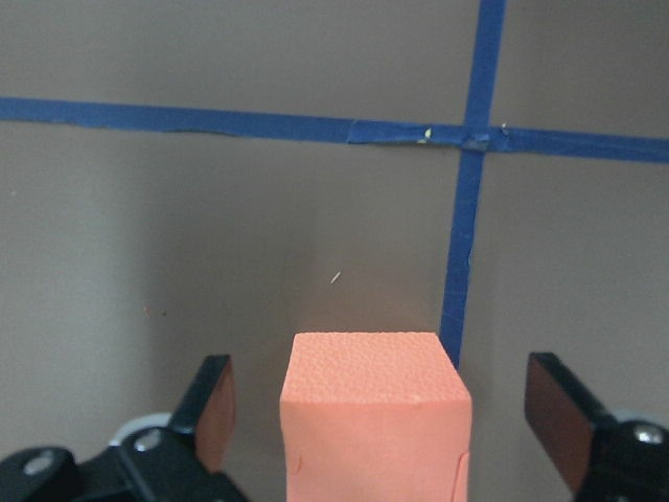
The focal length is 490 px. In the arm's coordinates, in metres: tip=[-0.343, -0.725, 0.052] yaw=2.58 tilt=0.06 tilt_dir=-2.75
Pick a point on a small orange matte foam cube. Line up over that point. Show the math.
Small orange matte foam cube: at (377, 403)
Going straight down, the gripper lands at: (368, 322)
Gap right in the image ≈ -0.001 m
Gap up in the image ≈ -0.008 m
Image right, in the arm's axes = (cos(yaw), sin(yaw)) = (cos(2.58), sin(2.58)) = (-0.846, 0.533)
Image up, in the arm's axes = (-sin(yaw), cos(yaw)) = (-0.533, -0.846)
Move = gap right × image right + gap up × image up = -0.001 × (-0.846, 0.533) + (-0.008) × (-0.533, -0.846) = (0.005, 0.006) m
Target = tip + move = (-0.343, -0.725) + (0.005, 0.006) = (-0.338, -0.719) m
Length of the move = √(0.005² + 0.006²) = 0.008 m
Already lined up (within 0.02 m)? 0.008 < 0.02, so yes
